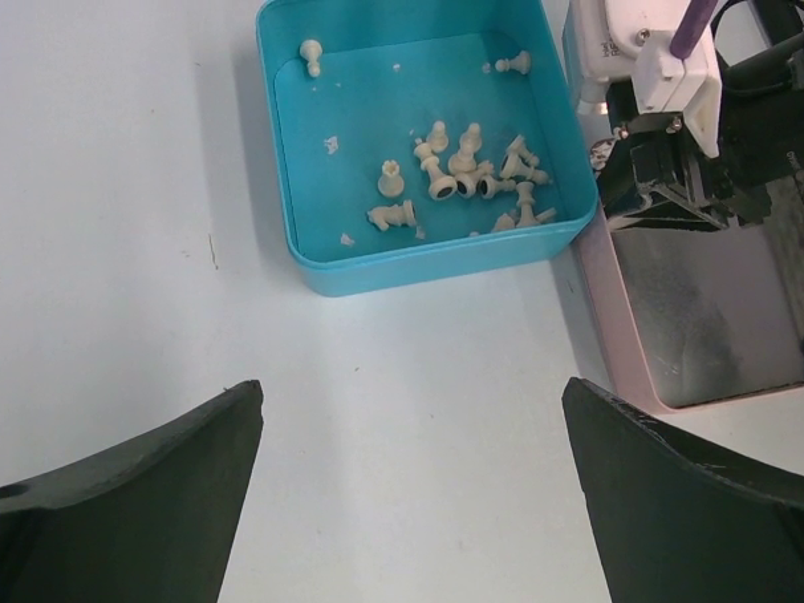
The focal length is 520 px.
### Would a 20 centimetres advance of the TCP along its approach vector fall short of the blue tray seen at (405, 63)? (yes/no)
Yes.

